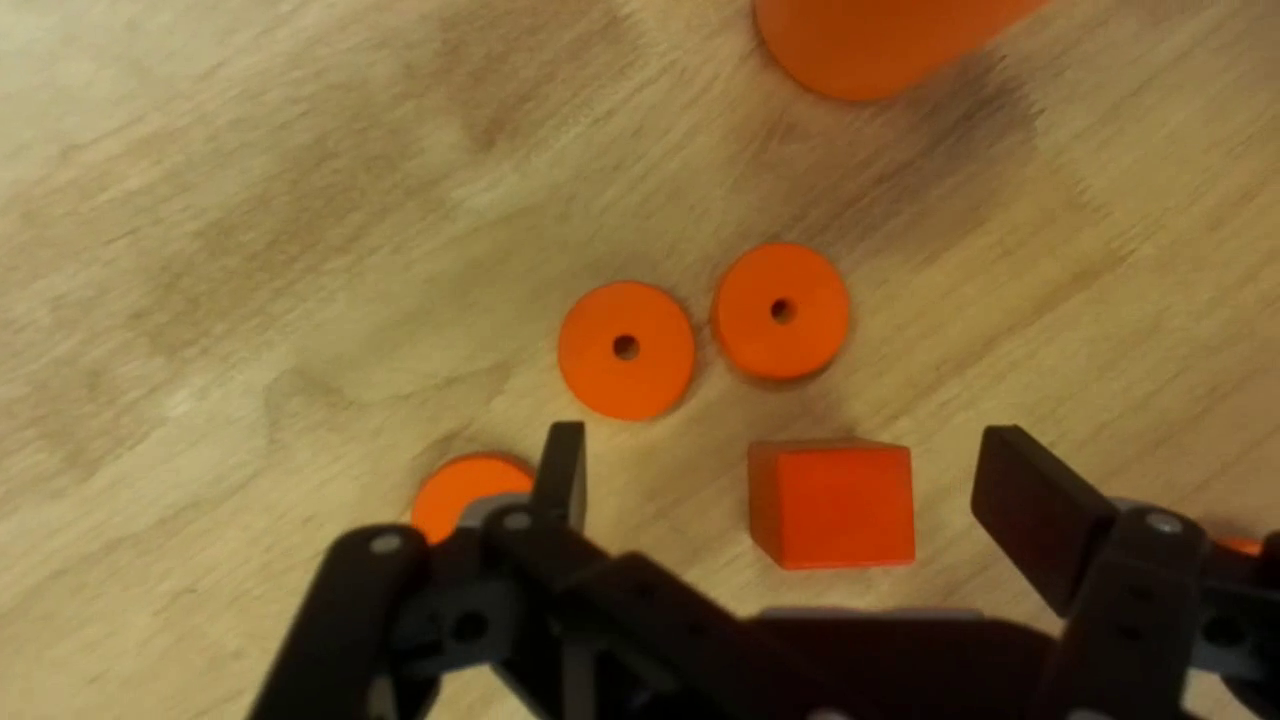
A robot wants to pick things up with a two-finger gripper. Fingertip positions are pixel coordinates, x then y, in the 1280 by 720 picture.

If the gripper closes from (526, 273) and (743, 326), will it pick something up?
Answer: No

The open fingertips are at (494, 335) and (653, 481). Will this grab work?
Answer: No

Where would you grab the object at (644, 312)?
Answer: [[545, 279], [705, 421]]

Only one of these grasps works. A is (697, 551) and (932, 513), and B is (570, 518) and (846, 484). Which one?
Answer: A

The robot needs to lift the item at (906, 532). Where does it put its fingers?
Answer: [[666, 481], [955, 485]]

